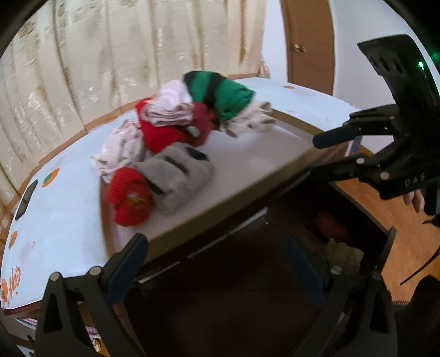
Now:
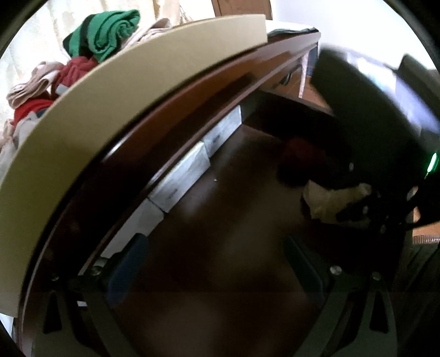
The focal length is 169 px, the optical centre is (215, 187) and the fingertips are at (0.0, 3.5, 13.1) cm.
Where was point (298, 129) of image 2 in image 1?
[331, 207]
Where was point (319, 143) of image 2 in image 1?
[343, 220]
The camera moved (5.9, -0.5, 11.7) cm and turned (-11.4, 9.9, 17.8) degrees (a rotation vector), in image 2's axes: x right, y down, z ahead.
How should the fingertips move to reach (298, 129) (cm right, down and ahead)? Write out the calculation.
Match in image 1: (331, 207)
Lens distortion: too large to triangulate
Depth ≈ 20.9 cm
Right of the camera ≈ 11.8 cm
Down from the camera ≈ -8.3 cm
From the fingertips = (right, down, depth) - fingertips = (11.8, -8.3, 20.9) - (0.0, 3.5, 13.1) = (11.8, -11.8, 7.8) cm
Between the fingers? no
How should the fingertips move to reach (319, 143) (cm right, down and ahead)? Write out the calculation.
Match in image 1: (343, 220)
Lens distortion: too large to triangulate
Depth ≈ 19.8 cm
Right of the camera ≈ 14.7 cm
Down from the camera ≈ -6.2 cm
From the fingertips = (right, down, depth) - fingertips = (14.7, -6.2, 19.8) - (0.0, 3.5, 13.1) = (14.7, -9.7, 6.7) cm
Between the fingers? no
